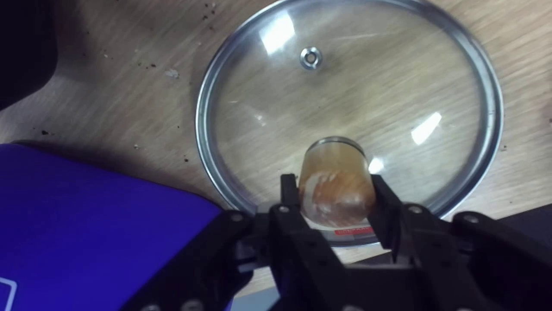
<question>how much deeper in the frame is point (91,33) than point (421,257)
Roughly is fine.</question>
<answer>10cm.</answer>
